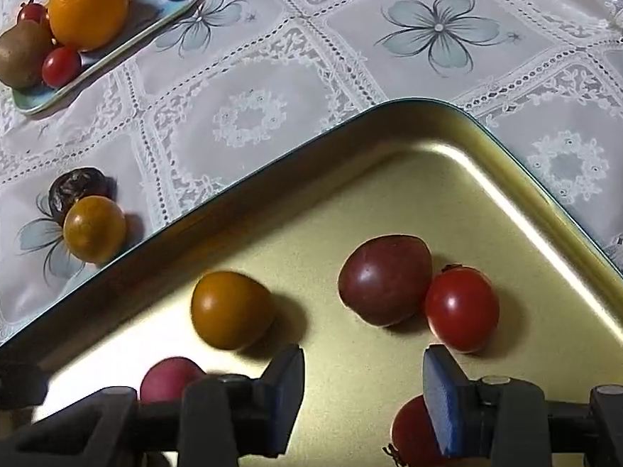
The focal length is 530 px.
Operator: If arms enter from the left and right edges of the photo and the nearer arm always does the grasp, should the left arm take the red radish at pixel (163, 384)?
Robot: yes
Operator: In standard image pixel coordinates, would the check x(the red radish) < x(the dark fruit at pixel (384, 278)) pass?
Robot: yes
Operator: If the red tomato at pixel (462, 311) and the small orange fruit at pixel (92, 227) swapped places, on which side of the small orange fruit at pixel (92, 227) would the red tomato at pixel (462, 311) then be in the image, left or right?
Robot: left
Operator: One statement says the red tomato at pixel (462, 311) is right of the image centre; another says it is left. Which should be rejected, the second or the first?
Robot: the second
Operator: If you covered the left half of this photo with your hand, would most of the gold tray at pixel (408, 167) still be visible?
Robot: yes
